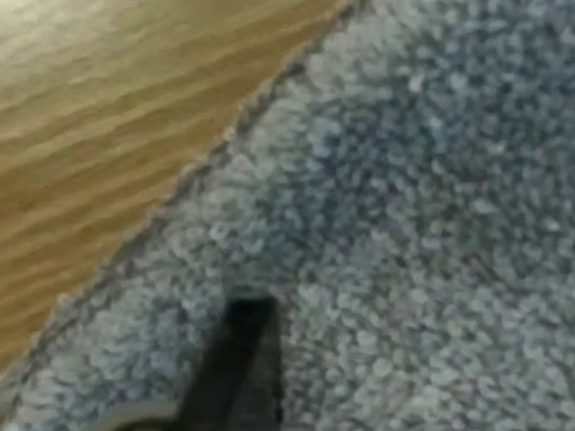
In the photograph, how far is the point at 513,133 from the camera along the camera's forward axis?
0.514 ft

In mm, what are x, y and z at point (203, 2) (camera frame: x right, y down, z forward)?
(-14, -35, 167)

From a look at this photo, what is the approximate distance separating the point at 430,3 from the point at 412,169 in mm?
26

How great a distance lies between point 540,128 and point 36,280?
0.293 feet

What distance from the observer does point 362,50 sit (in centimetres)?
15.9

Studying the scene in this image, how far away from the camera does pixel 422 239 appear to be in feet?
0.527

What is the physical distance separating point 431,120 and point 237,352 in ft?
0.164

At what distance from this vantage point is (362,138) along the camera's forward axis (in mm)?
160

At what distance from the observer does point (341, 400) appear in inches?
6.46

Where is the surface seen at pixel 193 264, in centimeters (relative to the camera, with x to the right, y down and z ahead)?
(-1.5, 0.8, 16.6)

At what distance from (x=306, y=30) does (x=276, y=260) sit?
38 mm

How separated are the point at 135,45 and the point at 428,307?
6.5 cm

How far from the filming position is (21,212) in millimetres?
175

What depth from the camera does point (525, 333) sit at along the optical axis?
159 mm

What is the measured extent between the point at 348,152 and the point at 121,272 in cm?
4.3

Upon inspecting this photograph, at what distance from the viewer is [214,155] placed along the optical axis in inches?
6.56

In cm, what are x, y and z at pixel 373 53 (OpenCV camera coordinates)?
(1.4, -2.6, 15.9)

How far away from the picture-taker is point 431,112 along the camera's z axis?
15.8 cm
